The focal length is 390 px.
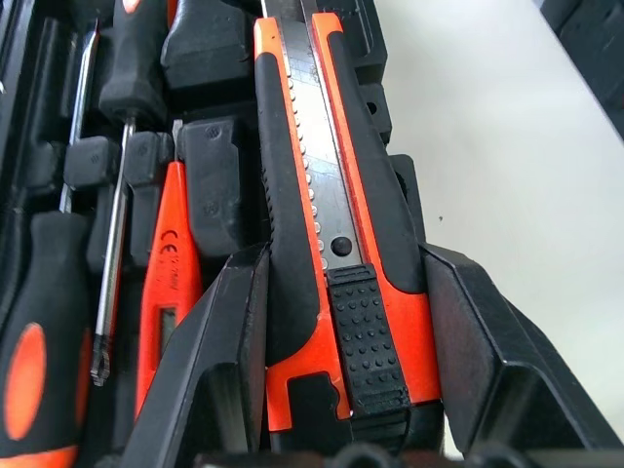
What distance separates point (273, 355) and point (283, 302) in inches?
0.48

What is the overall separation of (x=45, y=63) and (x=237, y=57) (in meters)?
0.08

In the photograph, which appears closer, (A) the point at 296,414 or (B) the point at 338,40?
(A) the point at 296,414

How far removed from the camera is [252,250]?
98 millimetres

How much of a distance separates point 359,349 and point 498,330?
30 mm

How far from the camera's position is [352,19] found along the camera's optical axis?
0.439 ft

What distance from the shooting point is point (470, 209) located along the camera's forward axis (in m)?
0.14

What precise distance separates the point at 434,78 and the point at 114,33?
134mm

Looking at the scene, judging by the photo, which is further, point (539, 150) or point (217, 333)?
point (539, 150)

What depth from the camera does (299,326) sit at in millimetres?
87

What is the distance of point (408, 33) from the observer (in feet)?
0.55

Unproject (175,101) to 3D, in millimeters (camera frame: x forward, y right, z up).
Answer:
(154, -55, 53)

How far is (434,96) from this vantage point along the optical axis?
0.509 feet

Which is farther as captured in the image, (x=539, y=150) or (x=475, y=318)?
(x=539, y=150)

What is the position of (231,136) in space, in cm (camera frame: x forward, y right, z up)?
(13.0, -2.7, 3.3)

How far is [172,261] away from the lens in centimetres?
12.0

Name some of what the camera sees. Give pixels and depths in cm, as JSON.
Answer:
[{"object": "tester screwdriver", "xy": [168, 283], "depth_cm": 11.8}, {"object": "utility knife", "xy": [327, 224], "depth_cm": 10.3}]

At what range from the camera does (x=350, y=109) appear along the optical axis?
11.7cm
